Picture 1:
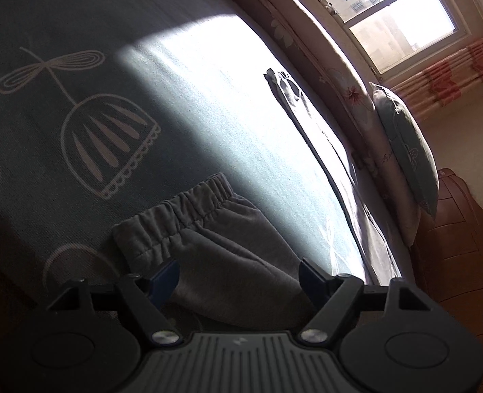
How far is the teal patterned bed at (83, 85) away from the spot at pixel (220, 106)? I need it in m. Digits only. 0.189
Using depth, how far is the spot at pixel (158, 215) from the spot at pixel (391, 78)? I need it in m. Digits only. 2.781
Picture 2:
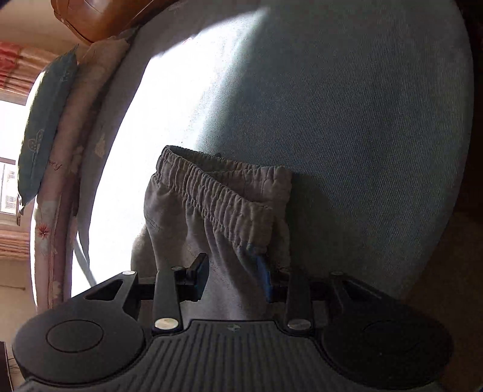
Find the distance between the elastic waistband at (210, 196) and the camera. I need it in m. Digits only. 0.157
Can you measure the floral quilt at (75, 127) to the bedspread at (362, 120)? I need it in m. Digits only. 0.968
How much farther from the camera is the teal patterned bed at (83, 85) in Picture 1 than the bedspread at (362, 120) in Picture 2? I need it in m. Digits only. 0.044
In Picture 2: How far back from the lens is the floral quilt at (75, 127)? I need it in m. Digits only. 0.708
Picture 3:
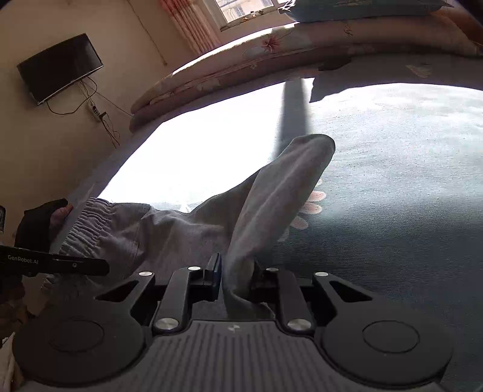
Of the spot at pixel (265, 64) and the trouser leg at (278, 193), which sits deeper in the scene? spot at pixel (265, 64)
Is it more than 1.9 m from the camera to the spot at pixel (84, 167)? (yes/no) no
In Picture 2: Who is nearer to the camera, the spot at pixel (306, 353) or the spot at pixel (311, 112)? spot at pixel (306, 353)
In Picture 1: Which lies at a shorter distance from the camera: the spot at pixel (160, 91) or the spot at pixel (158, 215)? spot at pixel (158, 215)
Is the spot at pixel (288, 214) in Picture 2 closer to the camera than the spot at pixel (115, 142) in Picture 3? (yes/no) yes
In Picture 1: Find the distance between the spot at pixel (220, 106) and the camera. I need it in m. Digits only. 0.328
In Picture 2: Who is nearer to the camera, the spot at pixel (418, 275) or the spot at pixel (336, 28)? spot at pixel (418, 275)
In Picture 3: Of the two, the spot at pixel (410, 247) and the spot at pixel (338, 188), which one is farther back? spot at pixel (338, 188)
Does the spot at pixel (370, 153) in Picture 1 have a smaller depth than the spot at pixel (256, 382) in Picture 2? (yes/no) no
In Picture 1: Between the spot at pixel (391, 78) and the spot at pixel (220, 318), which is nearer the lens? spot at pixel (220, 318)
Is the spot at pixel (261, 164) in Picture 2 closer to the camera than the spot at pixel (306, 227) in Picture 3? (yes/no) yes
